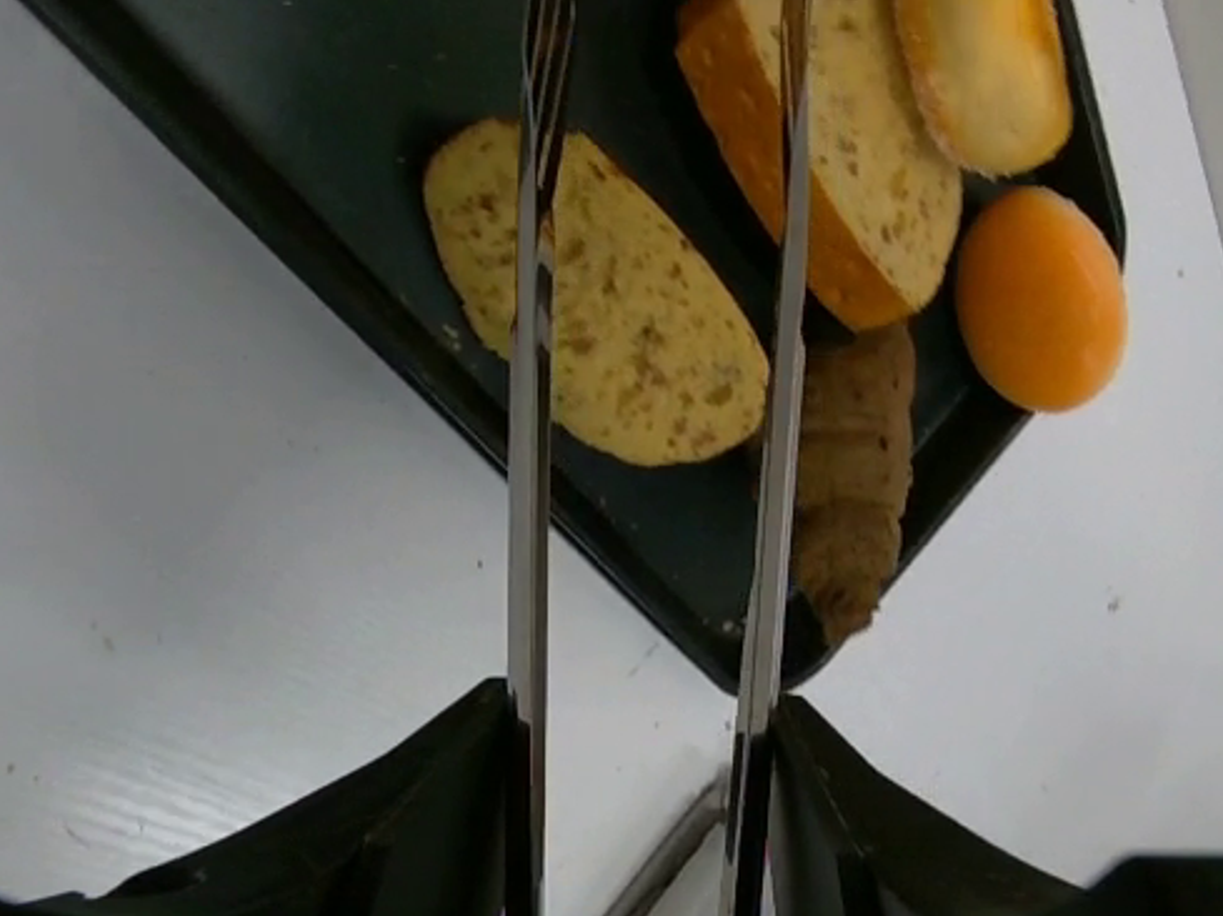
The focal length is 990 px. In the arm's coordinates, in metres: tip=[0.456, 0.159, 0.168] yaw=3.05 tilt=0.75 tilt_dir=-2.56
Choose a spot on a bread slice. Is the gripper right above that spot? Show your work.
Bread slice: at (886, 191)
Where the gripper would land: (325, 459)
Offset right in the image: about 0.150 m
Offset up in the image: about 0.064 m
Image right, in the arm's axes = (cos(yaw), sin(yaw)) = (cos(3.05), sin(3.05)) = (-0.996, 0.091)
Image up, in the arm's axes = (-sin(yaw), cos(yaw)) = (-0.091, -0.996)
Move = offset right * image right + offset up * image up = 0.150 * (-0.996, 0.091) + 0.064 * (-0.091, -0.996) = (-0.155, -0.050) m
Goal = tip + move = (0.456, 0.159) + (-0.155, -0.050) = (0.301, 0.109) m
Length of the move = sqrt((-0.155)^2 + (-0.050)^2) = 0.163 m
Lined up (within 0.02 m)? 0.163 >= 0.02, so no
